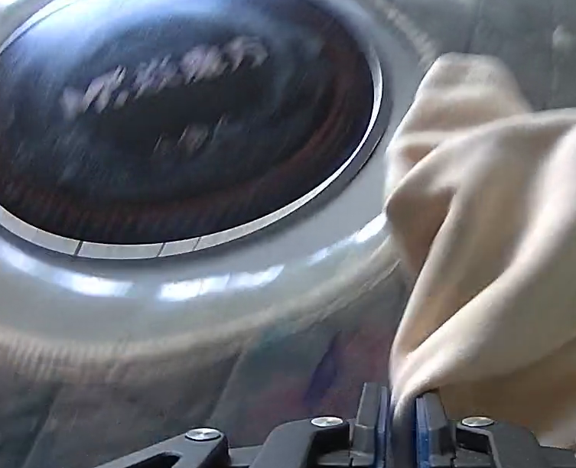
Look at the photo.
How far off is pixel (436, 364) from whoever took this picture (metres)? about 0.154m
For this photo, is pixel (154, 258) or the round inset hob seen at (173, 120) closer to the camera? pixel (154, 258)
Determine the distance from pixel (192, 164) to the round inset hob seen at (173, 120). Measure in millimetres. about 32mm
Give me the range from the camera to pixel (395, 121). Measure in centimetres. about 27.3cm
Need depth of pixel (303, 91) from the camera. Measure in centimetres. about 28.6cm
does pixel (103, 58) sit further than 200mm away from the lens yes
